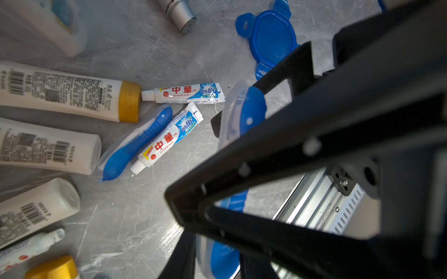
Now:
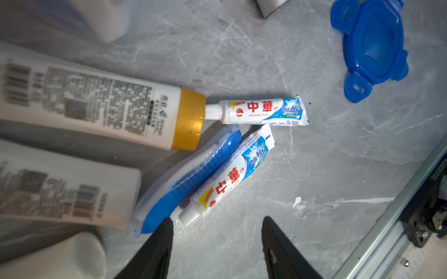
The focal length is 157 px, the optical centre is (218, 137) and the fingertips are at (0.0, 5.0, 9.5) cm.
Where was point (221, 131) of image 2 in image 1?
[158, 108]
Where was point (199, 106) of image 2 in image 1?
[135, 91]
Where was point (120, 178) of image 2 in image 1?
[84, 139]
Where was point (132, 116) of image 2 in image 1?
[88, 98]
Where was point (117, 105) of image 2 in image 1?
[78, 91]
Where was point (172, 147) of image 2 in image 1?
[119, 118]
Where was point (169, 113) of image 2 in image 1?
[113, 95]
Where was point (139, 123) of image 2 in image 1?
[93, 102]
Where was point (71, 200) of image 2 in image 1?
[51, 150]
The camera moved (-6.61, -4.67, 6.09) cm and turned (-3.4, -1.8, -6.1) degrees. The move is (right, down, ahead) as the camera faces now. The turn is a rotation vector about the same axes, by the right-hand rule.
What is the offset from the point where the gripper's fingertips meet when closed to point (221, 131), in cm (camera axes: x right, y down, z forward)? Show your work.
Match in image 1: (158, 108)
Lens distortion: small
Corrected for the turn = (158, 108) rotated by (3.4, 1.8, 6.1) degrees = (167, 93)
Parallax in x = 167 - 221 = -54 px
Pixels from centre = 167 - 218 = -51 px
Depth = (focal length * move right - pixels from centre * move ahead) / parallax = (157 * (-6.61) - (-51) * 6.09) / (-54) = (-1037.77 - (-310.59)) / (-54) = -727.18 / (-54) = 13.5 cm
Right of the camera = (x - centre x) * depth / focal length = (221 - 218) * 13.5 / 157 = 0.3 cm
Down from the camera = (y - centre y) * depth / focal length = (131 - 137) * 13.5 / 157 = -0.5 cm
From the fingertips = (right, down, depth) - fingertips = (0.3, -0.5, 13.5) - (0.0, 5.0, 9.5) = (0.3, -5.5, 4.0) cm
If I closed now, would that point be between the fingertips? no
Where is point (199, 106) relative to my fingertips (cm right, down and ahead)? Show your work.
Match in image 1: (135, 91)
Lens distortion: small
Corrected for the turn = (135, 91) rotated by (3.4, 1.8, 6.1) degrees = (145, 73)
Parallax in x = 145 - 199 = -54 px
Pixels from centre = 145 - 218 = -73 px
Depth = (focal length * move right - pixels from centre * move ahead) / parallax = (157 * (-6.61) - (-73) * 6.09) / (-54) = (-1037.77 - (-444.57)) / (-54) = -593.2 / (-54) = 11.0 cm
Right of the camera: about -1.3 cm
Down from the camera: about -2.0 cm
From the fingertips = (right, down, depth) - fingertips = (-1.3, -2.0, 11.0) - (0.0, 5.0, 9.5) = (-1.3, -7.0, 1.5) cm
If I closed now, would that point be between the fingertips? no
